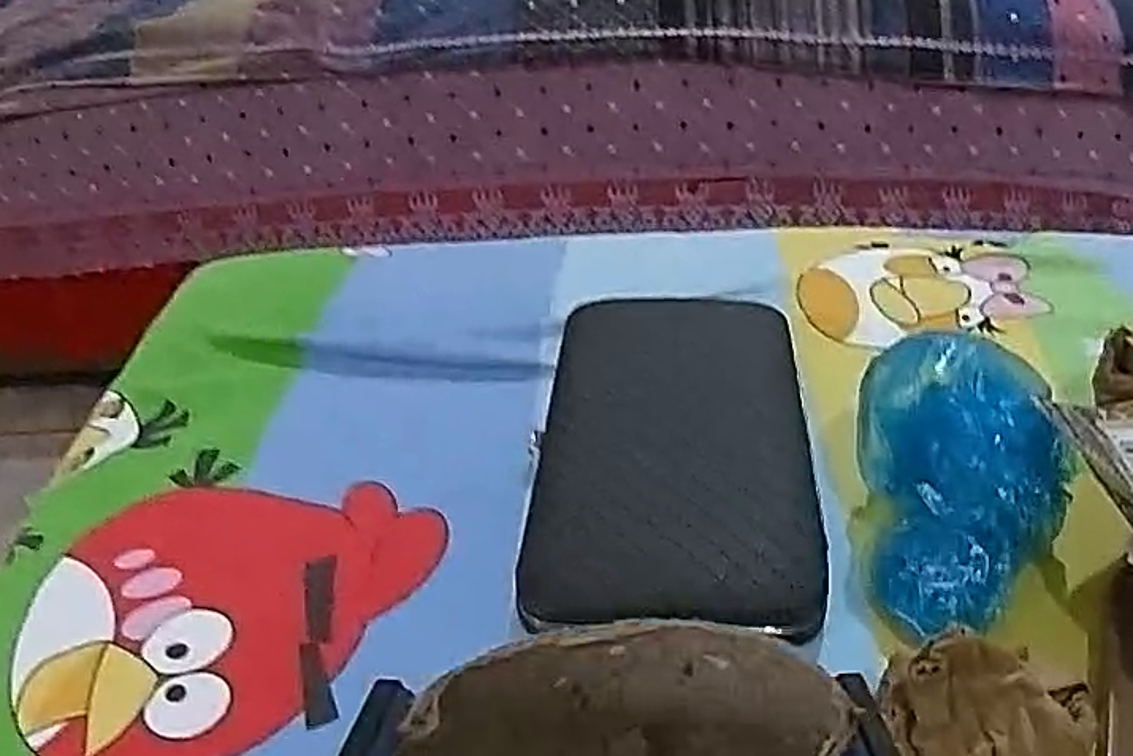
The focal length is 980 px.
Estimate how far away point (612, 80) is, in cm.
100.0
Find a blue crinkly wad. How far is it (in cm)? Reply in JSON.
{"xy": [956, 485], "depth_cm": 24.1}
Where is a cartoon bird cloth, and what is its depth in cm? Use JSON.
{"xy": [171, 469], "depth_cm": 31.4}
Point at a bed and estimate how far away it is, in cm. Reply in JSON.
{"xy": [488, 89], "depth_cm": 101.2}
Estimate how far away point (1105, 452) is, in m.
0.231
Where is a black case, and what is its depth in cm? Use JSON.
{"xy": [679, 469], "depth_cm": 28.1}
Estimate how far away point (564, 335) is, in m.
0.338
